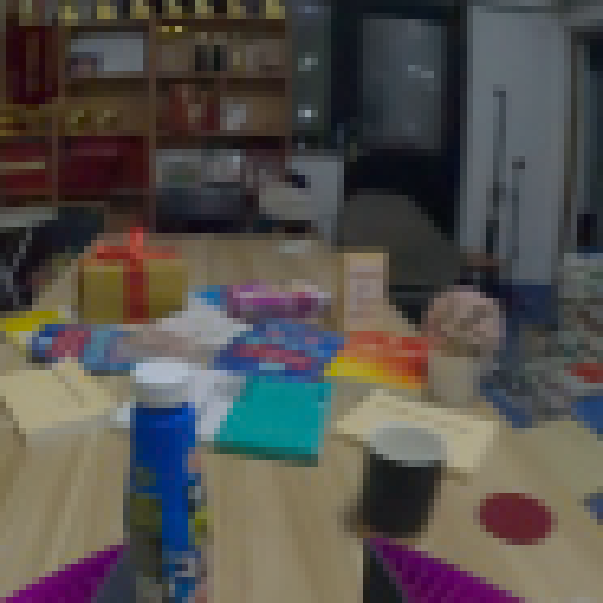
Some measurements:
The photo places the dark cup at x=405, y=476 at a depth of 0.5 m.
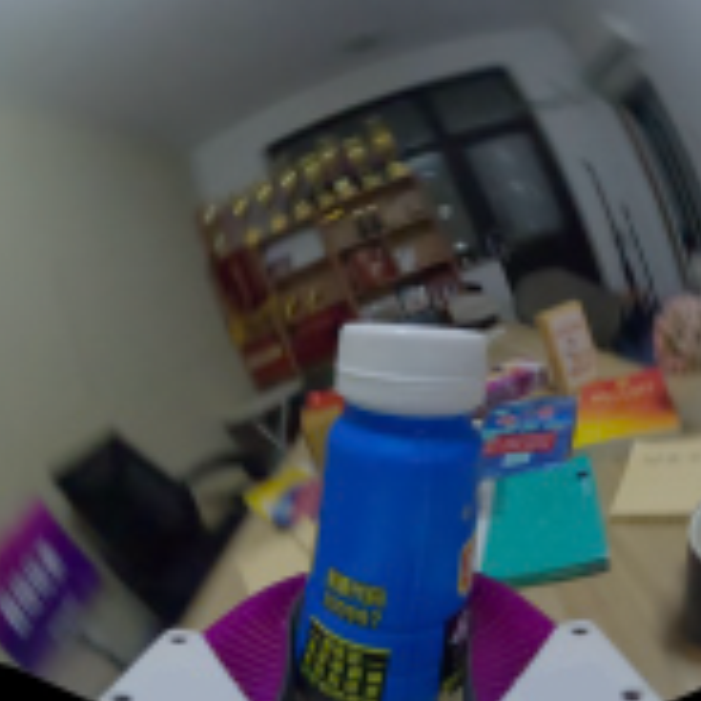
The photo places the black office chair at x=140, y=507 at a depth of 1.3 m.
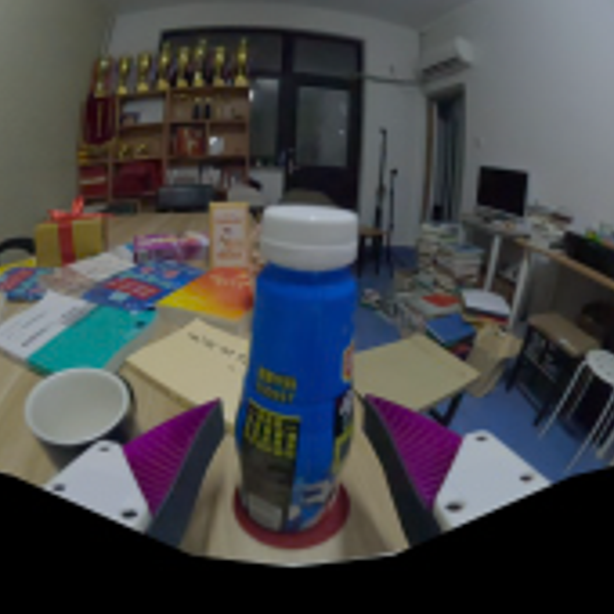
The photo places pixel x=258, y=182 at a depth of 3.0 m.
